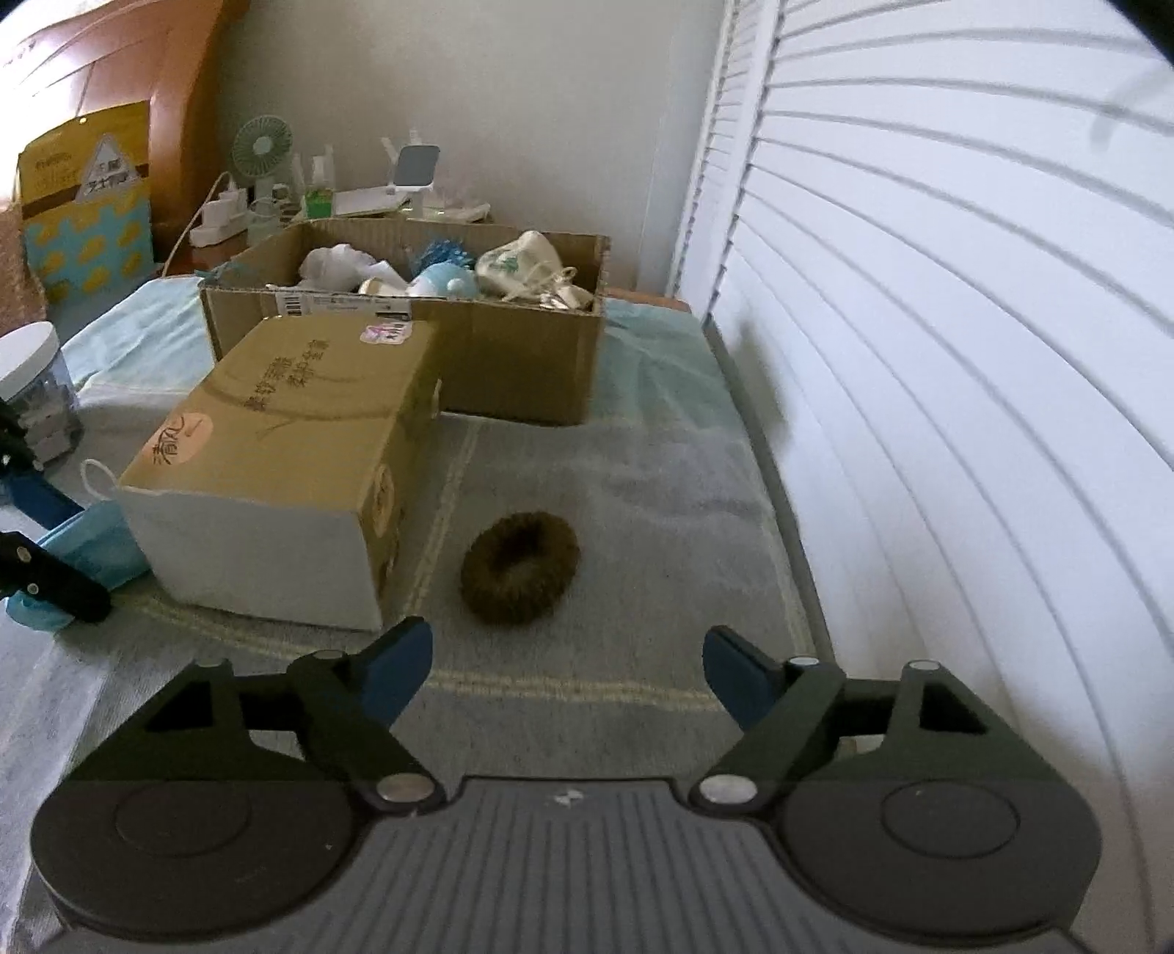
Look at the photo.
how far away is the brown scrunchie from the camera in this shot 20.0 centimeters
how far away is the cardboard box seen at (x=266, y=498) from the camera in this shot 14.2 centimeters
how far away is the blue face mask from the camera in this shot 15.7 centimeters
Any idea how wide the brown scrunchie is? 4.2 centimeters
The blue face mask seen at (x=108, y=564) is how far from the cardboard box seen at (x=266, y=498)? 9.7 centimeters
